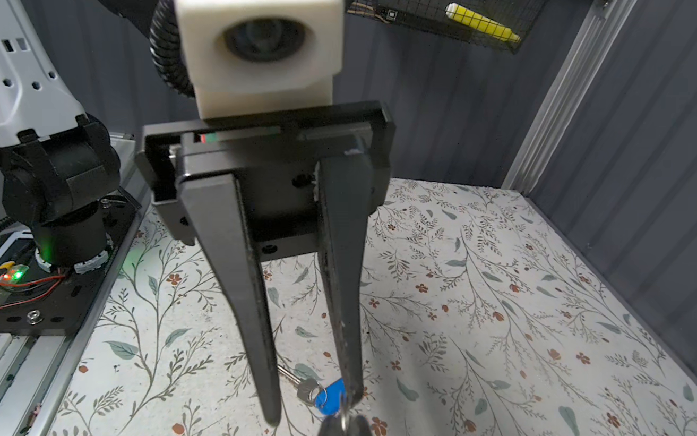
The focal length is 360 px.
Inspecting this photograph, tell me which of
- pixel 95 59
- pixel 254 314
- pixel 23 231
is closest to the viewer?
pixel 254 314

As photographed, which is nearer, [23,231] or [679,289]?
[23,231]

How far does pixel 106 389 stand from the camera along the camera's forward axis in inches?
12.01

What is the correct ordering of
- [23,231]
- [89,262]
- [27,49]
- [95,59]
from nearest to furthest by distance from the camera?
[27,49], [89,262], [23,231], [95,59]

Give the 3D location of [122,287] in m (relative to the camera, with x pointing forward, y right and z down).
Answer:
(0.391, -0.250, 0.072)

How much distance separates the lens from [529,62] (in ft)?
2.26

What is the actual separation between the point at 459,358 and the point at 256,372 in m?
0.35

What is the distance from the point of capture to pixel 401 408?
0.35 m

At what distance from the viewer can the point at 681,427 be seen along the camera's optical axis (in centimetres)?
39.4

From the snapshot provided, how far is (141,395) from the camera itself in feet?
1.01

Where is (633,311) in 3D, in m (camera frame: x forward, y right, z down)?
(0.554, 0.443, 0.138)

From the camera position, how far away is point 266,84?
90mm

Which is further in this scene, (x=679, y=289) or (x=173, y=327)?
(x=679, y=289)

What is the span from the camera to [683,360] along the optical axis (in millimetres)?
506

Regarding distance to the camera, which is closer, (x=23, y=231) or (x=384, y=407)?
(x=384, y=407)

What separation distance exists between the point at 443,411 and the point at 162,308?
30.9 cm

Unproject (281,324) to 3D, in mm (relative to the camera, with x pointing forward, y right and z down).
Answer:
(394, -76, 112)

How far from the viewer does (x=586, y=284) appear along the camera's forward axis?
571mm

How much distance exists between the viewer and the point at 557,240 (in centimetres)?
66.0

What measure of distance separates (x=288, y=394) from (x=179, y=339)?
0.12 metres

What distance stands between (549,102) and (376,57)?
370 millimetres

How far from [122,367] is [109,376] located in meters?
0.01

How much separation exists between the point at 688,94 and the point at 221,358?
0.71 m
